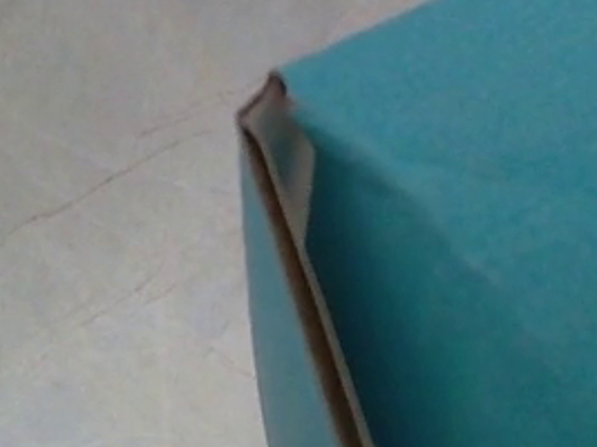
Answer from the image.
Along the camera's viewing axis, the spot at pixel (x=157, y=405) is 25.7 centimeters out.
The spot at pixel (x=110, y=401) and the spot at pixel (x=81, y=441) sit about 1.3 centimeters from each other.
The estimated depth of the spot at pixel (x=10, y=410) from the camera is 23.2 centimeters.
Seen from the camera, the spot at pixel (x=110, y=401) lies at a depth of 24.8 centimeters.
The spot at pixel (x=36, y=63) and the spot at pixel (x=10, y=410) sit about 9.1 centimeters from each other.
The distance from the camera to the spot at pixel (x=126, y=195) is 25.0 centimeters.
